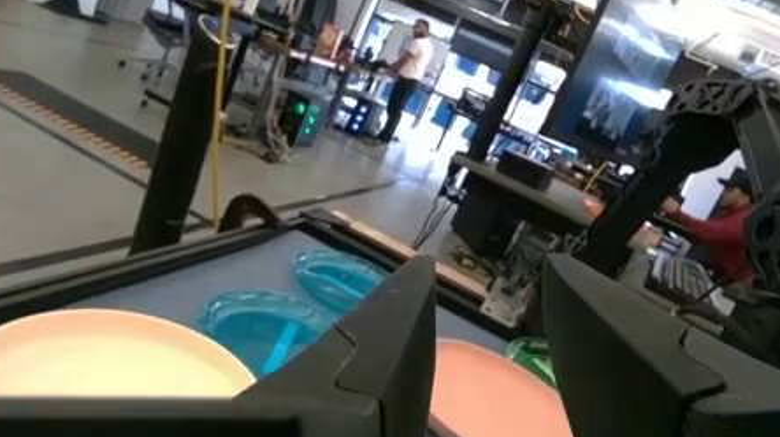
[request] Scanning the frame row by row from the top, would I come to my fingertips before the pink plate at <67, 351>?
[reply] Yes
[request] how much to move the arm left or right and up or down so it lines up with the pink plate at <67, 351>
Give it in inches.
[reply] Left 10.5 inches and down 7.3 inches
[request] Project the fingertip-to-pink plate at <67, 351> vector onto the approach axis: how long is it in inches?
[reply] About 9.2 inches
